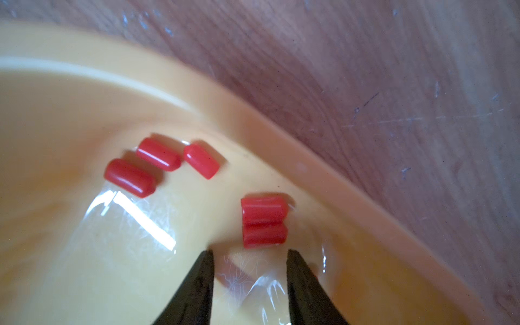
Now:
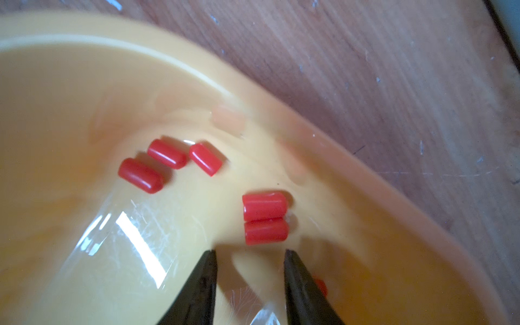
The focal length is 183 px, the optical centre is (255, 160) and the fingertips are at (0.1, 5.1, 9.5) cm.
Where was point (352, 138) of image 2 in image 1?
[365, 85]
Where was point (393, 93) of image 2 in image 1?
[411, 27]
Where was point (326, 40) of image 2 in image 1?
out of view
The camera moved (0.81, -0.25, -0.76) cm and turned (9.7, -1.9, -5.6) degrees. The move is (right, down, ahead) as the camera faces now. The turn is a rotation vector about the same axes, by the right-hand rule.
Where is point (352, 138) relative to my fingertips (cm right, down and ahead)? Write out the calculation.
Same point in image 1: (365, 85)
Lens distortion: small
Without the rotation = (365, 85) rotated by (-9.7, 1.9, 5.6) degrees = (373, 129)
Disparity in x = 373 − 352 = 21 px
Pixels from centre = 373 − 255 = 118 px
Depth = (focal length × move right − pixels from centre × move ahead) / disparity = (183 × 0.81 − 118 × (-0.76)) / 21 = (148.23 − (-89.68)) / 21 = 237.91 / 21 = 11.3 cm
Right of the camera ≈ 6.0 cm
Down from the camera ≈ -1.2 cm
From the fingertips = (right, down, depth) − fingertips = (6.0, -1.2, 11.3) − (0.1, 5.1, 9.5) = (5.9, -6.3, 1.8) cm
Between the fingers? no
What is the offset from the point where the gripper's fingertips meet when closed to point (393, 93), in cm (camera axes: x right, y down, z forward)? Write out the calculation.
Same point in image 1: (411, 27)
Lens distortion: small
Without the rotation = (411, 27) rotated by (-9.7, 1.9, 5.6) degrees = (416, 81)
Disparity in x = 416 − 393 = 23 px
Pixels from centre = 416 − 255 = 161 px
Depth = (focal length × move right − pixels from centre × move ahead) / disparity = (183 × 0.81 − 161 × (-0.76)) / 23 = (148.23 − (-122.36)) / 23 = 270.59 / 23 = 11.8 cm
Right of the camera ≈ 9.0 cm
Down from the camera ≈ -4.0 cm
From the fingertips = (right, down, depth) − fingertips = (9.0, -4.0, 11.8) − (0.1, 5.1, 9.5) = (8.9, -9.1, 2.3) cm
Between the fingers? no
